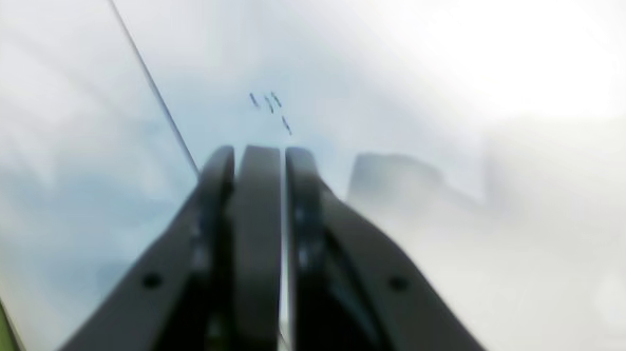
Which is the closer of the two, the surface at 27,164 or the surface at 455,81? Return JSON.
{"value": "surface at 455,81"}
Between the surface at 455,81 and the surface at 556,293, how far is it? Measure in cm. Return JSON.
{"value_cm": 7.9}
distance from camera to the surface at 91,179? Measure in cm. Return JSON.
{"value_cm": 21.3}
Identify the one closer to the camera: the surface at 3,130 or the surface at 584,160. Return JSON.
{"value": "surface at 584,160"}
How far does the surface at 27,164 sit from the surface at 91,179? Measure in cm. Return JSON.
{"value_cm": 2.7}
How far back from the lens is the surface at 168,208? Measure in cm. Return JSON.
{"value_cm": 21.1}
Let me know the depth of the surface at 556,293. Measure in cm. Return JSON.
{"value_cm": 19.6}
